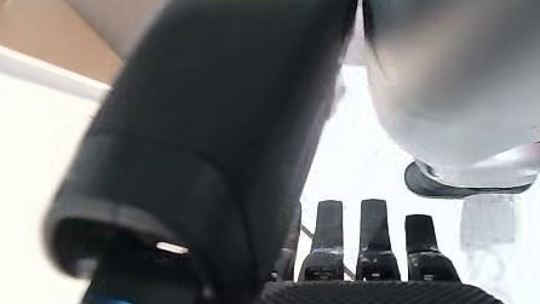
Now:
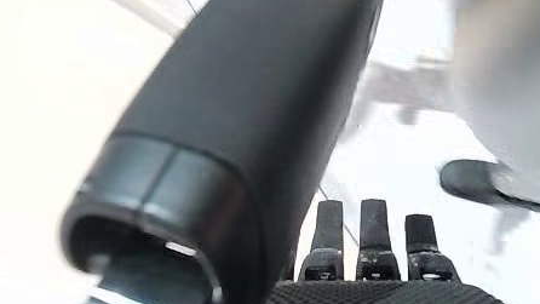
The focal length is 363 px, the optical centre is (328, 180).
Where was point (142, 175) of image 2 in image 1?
moved
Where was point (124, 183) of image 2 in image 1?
moved
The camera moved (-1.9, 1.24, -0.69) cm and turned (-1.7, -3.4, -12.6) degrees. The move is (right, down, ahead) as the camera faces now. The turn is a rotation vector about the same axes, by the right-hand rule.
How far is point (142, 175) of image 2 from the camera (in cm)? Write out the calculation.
Same point in image 1: it moved, so can't triangulate
Depth ≈ 5.0 cm
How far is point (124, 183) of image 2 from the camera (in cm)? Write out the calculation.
Same point in image 1: it moved, so can't triangulate
Depth ≈ 4.9 cm
